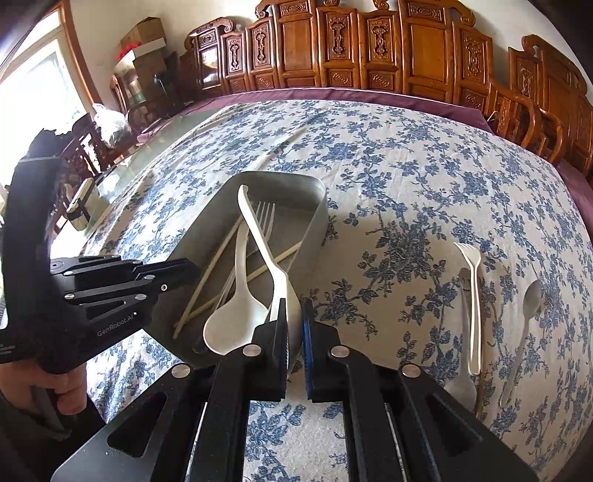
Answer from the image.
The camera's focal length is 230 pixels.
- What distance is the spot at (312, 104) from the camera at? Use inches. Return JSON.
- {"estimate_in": 20.7}
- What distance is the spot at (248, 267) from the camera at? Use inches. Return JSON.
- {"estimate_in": 9.4}
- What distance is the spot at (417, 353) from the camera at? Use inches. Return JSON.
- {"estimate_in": 6.3}
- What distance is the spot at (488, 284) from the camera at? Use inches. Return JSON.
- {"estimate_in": 7.0}
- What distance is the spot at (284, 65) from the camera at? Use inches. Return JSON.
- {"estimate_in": 39.7}
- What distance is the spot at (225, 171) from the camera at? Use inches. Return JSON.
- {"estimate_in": 14.7}
